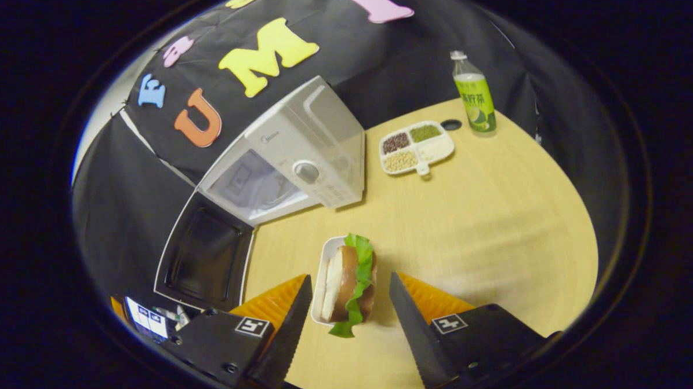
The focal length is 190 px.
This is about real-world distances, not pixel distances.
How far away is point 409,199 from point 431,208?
1.87 inches

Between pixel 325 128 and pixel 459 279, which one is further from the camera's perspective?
pixel 325 128

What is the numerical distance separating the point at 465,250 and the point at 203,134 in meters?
1.060

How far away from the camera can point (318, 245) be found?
37.1cm

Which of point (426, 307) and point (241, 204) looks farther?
point (241, 204)

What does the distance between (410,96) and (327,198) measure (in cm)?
49.3

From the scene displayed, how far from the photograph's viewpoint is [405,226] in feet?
0.969

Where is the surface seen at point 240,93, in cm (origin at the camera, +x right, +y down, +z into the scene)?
(-40.9, -45.8, 53.8)

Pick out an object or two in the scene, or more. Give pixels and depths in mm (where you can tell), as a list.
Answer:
- green drink bottle (474,95): 232 mm
- small white dish (326,255)
- microwave oven (307,156): 270 mm

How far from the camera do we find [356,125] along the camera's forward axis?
472mm

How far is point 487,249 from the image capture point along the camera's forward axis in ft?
0.630

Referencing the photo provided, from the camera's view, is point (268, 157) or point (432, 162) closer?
point (268, 157)

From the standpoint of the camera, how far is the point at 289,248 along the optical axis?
40.9 centimetres

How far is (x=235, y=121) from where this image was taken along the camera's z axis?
0.628 m

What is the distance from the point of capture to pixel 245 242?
0.456 m

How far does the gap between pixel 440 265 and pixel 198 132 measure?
1070 mm

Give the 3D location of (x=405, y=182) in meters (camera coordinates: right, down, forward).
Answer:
(0.118, -0.029, 0.356)

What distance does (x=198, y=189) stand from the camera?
0.370 metres
